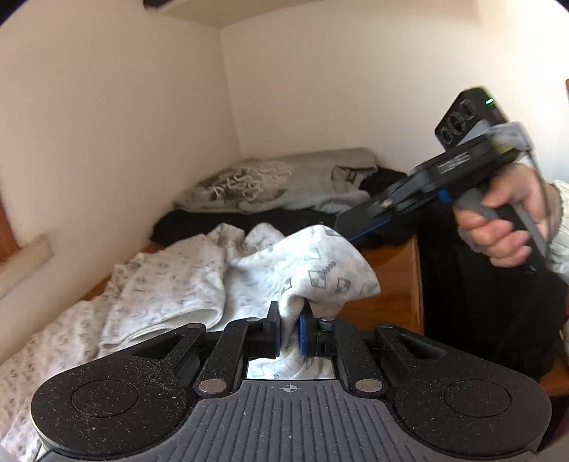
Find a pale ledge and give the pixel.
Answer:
(25,263)

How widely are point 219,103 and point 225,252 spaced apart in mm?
469

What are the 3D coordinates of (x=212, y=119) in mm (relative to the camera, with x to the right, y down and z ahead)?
(-189, -287, 575)

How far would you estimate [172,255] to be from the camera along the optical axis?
0.32 meters

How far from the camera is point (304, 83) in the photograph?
56.3 cm

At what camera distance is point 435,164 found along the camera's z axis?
163 mm

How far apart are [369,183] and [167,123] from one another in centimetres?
41.0

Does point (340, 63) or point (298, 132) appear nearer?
point (340, 63)

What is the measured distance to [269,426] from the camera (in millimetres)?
47

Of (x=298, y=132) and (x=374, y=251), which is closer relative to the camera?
(x=374, y=251)

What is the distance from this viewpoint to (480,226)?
0.656 ft

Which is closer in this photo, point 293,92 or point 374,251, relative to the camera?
point 374,251

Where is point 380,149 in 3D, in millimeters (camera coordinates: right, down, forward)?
(210, -215, 584)

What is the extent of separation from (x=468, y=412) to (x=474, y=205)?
0.699 ft

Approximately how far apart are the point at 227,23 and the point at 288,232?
1.970 ft

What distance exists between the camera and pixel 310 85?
56.1 cm

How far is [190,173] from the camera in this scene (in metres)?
0.53

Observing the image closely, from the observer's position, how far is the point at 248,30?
1.715 ft

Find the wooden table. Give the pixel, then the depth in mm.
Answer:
(395, 284), 255 mm
